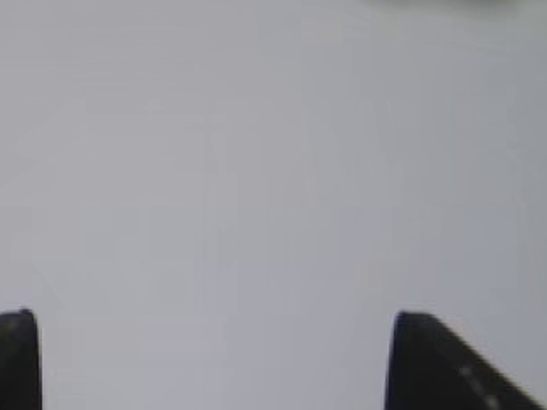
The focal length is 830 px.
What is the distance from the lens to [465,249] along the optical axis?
1.403ft

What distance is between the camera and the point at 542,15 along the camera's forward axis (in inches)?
21.41

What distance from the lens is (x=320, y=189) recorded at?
17.45 inches

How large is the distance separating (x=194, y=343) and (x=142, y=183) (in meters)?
0.097

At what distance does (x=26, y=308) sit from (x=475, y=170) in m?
0.246

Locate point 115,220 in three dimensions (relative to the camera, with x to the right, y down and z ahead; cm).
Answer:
(-8.1, 0.8, 42.0)

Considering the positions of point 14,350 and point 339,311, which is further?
point 339,311

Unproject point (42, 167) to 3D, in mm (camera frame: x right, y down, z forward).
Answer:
(-124, -20, 438)

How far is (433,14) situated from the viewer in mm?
538

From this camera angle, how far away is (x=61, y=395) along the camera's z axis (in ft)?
1.188

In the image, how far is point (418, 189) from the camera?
448mm

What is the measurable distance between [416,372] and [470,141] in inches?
14.93

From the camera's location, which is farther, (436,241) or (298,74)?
(298,74)

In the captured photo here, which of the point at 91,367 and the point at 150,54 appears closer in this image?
the point at 91,367

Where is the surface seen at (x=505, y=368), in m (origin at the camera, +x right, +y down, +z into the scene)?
(0.103, 0.073, 0.389)

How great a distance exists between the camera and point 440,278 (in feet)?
1.363

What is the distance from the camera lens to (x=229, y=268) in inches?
16.08

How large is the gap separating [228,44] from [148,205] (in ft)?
0.437

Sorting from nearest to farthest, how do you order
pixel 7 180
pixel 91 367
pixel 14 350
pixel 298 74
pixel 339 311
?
pixel 14 350 < pixel 91 367 < pixel 339 311 < pixel 7 180 < pixel 298 74

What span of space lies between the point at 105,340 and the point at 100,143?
121mm

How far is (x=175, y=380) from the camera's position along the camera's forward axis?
371 mm

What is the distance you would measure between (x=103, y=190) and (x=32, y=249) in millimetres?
49

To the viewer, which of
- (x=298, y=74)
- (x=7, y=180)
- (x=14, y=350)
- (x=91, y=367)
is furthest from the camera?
(x=298, y=74)
